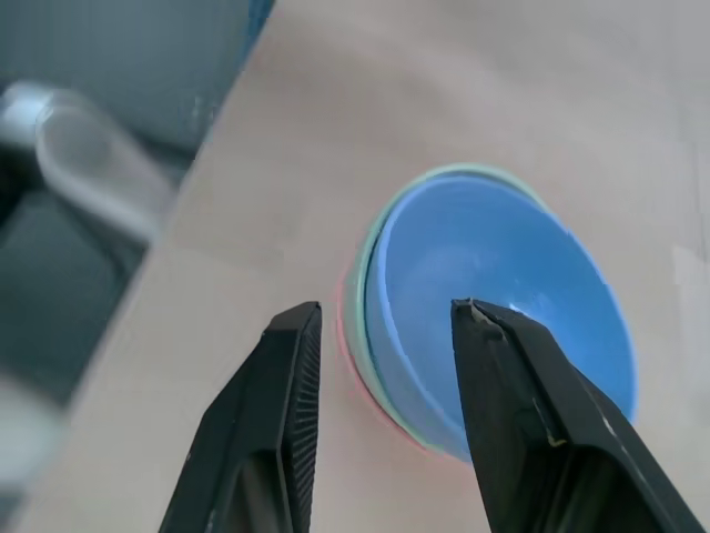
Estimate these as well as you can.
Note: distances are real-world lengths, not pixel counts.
- So how far is the spot at pixel (371,242) from the spot at pixel (695,147)?
- 40.2 centimeters
- So how far is the spot at pixel (474,211) from the spot at pixel (155,289)?
- 16.9 centimeters
- So how far is the spot at pixel (230,158) from the spot at pixel (64,157)?
- 22.6 centimeters
